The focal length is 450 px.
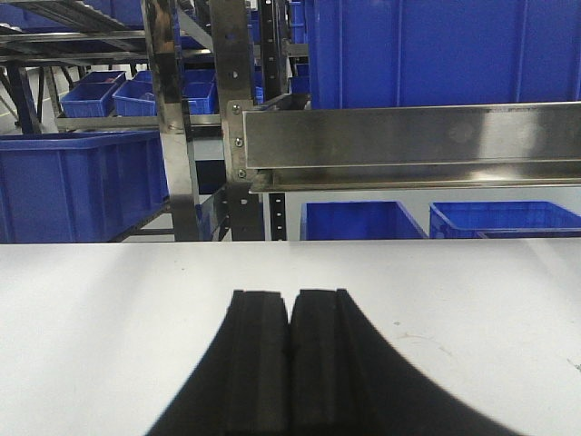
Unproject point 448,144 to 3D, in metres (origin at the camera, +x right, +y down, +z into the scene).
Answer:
(0.189, -0.068, 0.535)

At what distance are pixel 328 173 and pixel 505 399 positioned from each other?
326mm

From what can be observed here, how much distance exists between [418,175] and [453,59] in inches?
5.72

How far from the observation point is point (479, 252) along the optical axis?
54.6cm

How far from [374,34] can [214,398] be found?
1.633 feet

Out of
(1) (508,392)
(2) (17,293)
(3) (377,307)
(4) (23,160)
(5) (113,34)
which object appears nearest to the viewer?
(1) (508,392)

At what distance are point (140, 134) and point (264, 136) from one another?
0.42 metres

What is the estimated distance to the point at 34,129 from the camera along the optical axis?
57.37 inches

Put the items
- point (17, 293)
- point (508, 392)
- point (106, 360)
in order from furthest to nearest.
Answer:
point (17, 293) > point (106, 360) > point (508, 392)

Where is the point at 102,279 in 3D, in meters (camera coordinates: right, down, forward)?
(-0.213, 0.088, 0.516)

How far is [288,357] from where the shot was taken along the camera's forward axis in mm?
87

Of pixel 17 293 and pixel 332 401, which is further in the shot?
pixel 17 293

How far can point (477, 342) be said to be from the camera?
403 mm

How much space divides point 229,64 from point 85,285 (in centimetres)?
34.7

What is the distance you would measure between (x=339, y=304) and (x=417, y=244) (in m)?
0.48

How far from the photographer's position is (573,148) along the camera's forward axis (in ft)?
1.77

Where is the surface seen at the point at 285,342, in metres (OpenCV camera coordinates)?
(-0.001, 0.028, 0.091)

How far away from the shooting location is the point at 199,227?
718mm

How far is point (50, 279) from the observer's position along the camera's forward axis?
519 mm

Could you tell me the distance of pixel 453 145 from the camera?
0.54 m

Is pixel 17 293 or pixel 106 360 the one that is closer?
pixel 106 360

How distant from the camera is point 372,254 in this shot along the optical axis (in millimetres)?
541

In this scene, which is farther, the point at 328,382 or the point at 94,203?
the point at 94,203
